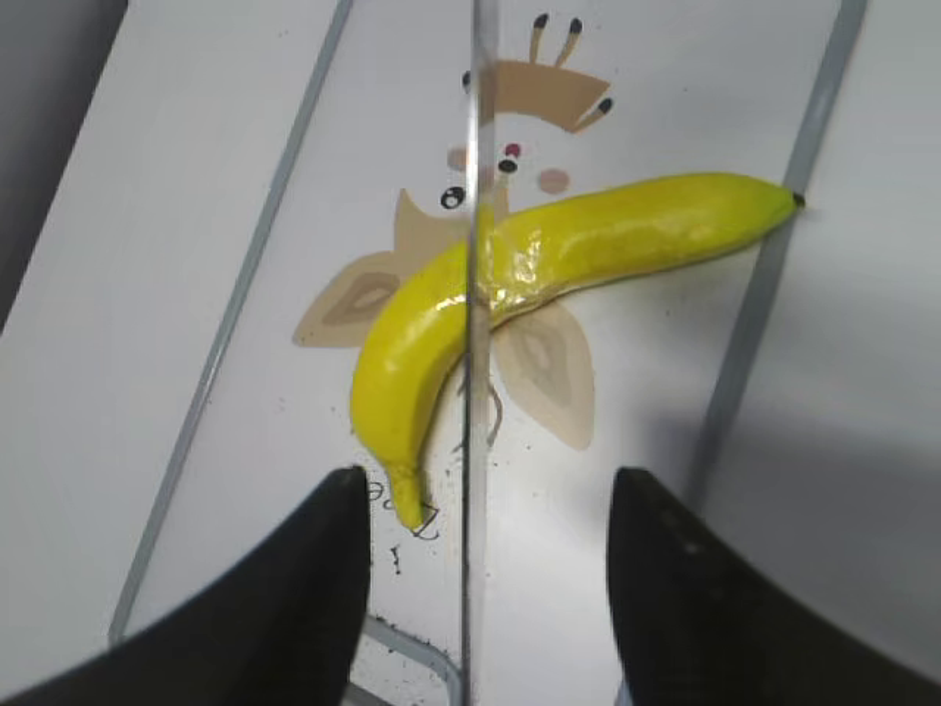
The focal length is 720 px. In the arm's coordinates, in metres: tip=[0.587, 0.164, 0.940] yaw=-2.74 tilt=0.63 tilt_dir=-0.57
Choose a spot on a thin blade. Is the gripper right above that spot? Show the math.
Thin blade: at (480, 221)
Going straight down, the gripper lands at: (642, 483)
Offset right in the picture ≈ -0.058 m
Offset up in the picture ≈ 0.099 m
Picture right, in the arm's axes = (cos(yaw), sin(yaw)) = (cos(-2.74), sin(-2.74)) = (-0.920, -0.391)
Picture up, in the arm's axes = (-sin(yaw), cos(yaw)) = (0.391, -0.920)
Move = offset right · picture right + offset up · picture up = -0.058 · (-0.920, -0.391) + 0.099 · (0.391, -0.920) = (0.092, -0.068) m
Goal = tip + move = (0.587, 0.164) + (0.092, -0.068) = (0.679, 0.096) m
Distance to move = √(0.092² + (-0.068)²) = 0.114 m
Lined up (within 0.02 m)? 0.114 ≥ 0.02, so no
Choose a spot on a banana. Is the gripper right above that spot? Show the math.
Banana: at (588, 250)
Going straight down, the gripper lands at: (642, 483)
Offset right in the picture ≈ -0.010 m
Offset up in the picture ≈ 0.078 m
Picture right, in the arm's axes = (cos(yaw), sin(yaw)) = (cos(-2.74), sin(-2.74)) = (-0.920, -0.391)
Picture up, in the arm's axes = (-sin(yaw), cos(yaw)) = (0.391, -0.920)
Move = offset right · picture right + offset up · picture up = -0.010 · (-0.920, -0.391) + 0.078 · (0.391, -0.920) = (0.040, -0.068) m
Goal = tip + move = (0.587, 0.164) + (0.040, -0.068) = (0.627, 0.096) m
Distance to move = √(0.040² + (-0.068)²) = 0.079 m
Lined up (within 0.02 m)? 0.079 ≥ 0.02, so no
